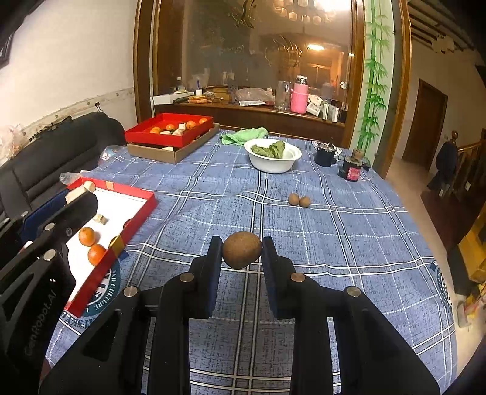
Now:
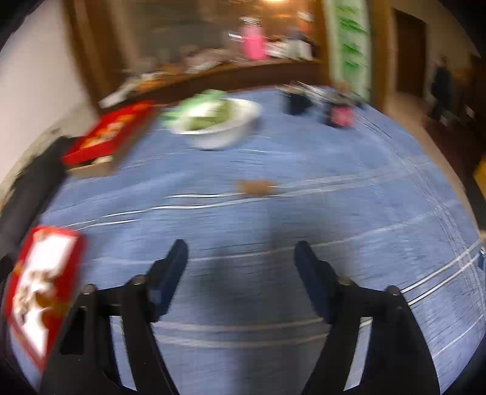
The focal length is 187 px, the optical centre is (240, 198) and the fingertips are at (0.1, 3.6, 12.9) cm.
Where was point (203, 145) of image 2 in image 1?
[260, 167]
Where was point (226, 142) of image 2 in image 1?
[276, 170]
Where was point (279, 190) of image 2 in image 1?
[312, 206]
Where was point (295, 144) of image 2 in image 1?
[321, 183]
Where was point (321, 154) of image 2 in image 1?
[336, 193]
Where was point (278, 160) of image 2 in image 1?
[311, 190]
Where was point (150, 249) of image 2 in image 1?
[231, 219]
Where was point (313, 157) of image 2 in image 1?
[332, 193]
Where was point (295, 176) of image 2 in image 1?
[321, 201]
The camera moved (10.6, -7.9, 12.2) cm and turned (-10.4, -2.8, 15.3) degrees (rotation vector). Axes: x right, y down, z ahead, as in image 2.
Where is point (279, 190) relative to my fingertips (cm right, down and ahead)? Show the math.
Same point in image 1: (312, 206)
Lens distortion: too large to triangulate
Depth by eye ≈ 22.1 cm
Right of the camera = (x - centre x) × depth / focal length = (279 - 240) × 22.1 / 187 = 4.6 cm
Down from the camera = (y - centre y) × depth / focal length = (190 - 198) × 22.1 / 187 = -0.9 cm
Offset = (right, down, depth) - fingertips = (4.6, -0.9, 22.1) - (0.1, 3.6, 12.9) = (4.5, -4.5, 9.2) cm
Between the fingers? no
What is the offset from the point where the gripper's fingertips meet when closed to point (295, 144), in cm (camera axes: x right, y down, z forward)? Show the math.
Same point in image 1: (321, 183)
Lens distortion: too large to triangulate
Depth by eye ≈ 28.1 cm
Right of the camera ≈ 8.8 cm
Down from the camera ≈ -8.6 cm
Offset = (right, down, depth) - fingertips = (8.8, -8.6, 28.1) - (0.1, 3.6, 12.9) = (8.7, -12.2, 15.2) cm
Between the fingers? no
